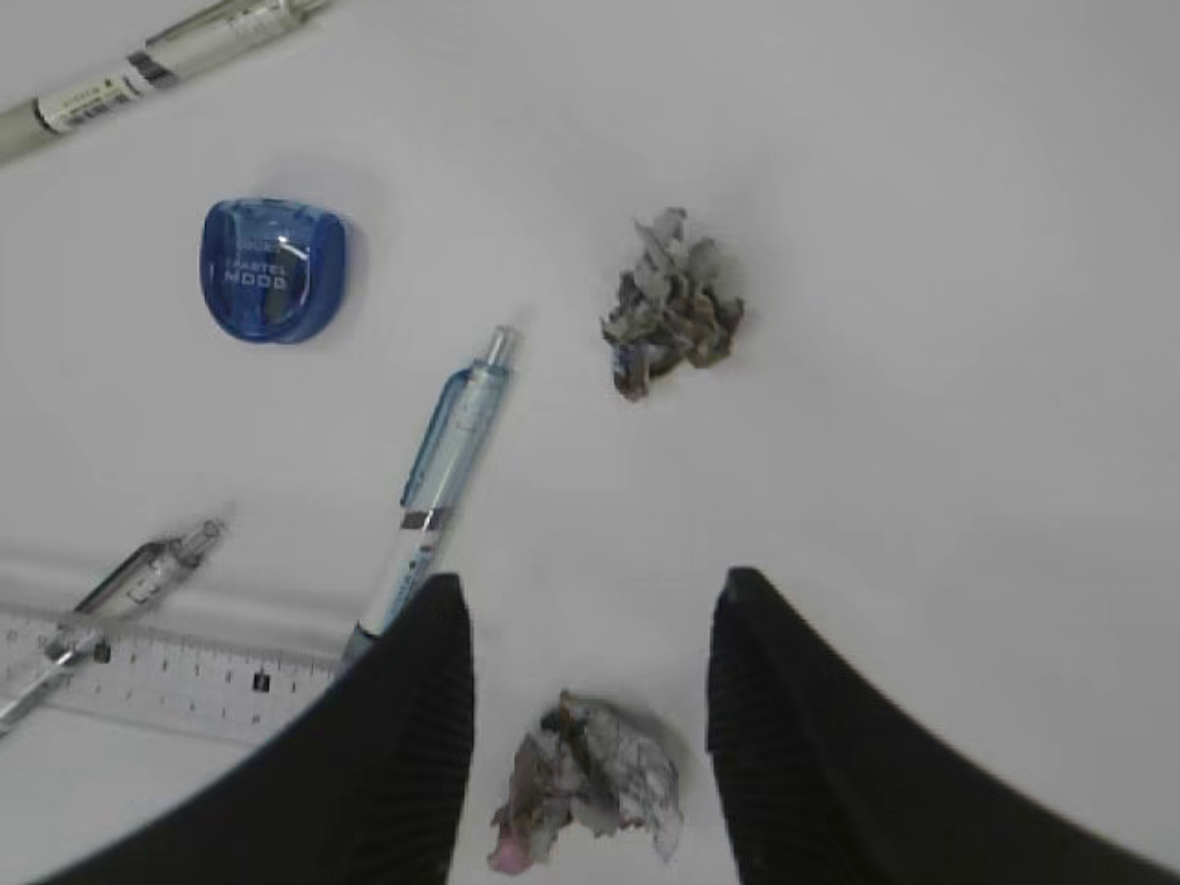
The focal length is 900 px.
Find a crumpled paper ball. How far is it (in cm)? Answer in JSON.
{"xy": [587, 802], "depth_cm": 24.3}
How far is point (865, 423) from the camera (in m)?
0.247
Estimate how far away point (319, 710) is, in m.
0.084
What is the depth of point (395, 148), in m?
0.263
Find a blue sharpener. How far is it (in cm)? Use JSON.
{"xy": [273, 271], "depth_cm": 25.0}
